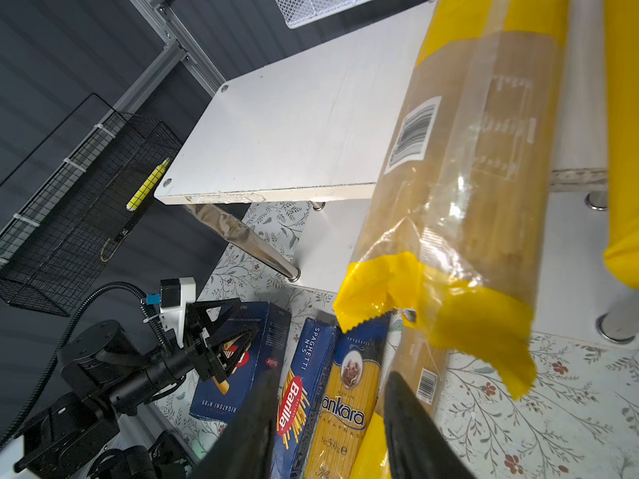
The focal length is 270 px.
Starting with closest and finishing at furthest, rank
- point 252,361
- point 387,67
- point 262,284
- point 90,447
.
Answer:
point 387,67 → point 90,447 → point 252,361 → point 262,284

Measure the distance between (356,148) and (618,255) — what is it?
14.9 cm

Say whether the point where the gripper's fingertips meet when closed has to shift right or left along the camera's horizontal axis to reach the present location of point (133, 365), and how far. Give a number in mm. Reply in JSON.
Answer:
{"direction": "left", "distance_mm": 251}

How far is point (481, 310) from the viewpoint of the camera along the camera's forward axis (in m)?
0.092

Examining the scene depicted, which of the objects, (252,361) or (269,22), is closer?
(252,361)

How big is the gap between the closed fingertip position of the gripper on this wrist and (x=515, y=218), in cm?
9.0

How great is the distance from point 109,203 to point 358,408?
1.754ft

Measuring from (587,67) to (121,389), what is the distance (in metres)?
0.555

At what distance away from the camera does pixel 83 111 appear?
567 mm

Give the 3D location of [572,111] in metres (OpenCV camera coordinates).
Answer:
(0.128, -0.061, 0.128)

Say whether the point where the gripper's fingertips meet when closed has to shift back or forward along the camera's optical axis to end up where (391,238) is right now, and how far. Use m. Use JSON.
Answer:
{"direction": "forward", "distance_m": 0.018}

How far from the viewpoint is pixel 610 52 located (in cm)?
11.8

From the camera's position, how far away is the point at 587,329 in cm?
29.1

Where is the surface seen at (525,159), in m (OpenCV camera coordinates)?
(0.083, -0.030, 0.103)

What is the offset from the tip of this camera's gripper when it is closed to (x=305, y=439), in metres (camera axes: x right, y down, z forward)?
(-0.024, 0.249, 0.338)

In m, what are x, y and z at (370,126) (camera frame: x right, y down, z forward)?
(0.038, -0.080, 0.199)

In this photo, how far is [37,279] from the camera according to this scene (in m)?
0.549

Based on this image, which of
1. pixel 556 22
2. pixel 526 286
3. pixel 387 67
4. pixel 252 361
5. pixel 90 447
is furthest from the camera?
pixel 252 361

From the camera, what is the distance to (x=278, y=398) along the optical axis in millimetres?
468

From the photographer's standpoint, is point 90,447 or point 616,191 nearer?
point 616,191

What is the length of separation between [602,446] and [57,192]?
919 mm

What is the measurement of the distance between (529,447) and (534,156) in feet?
1.257

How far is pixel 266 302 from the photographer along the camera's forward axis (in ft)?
1.747

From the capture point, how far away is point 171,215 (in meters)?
0.734

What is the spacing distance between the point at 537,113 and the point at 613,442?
39.3 centimetres

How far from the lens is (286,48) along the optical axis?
0.575 metres
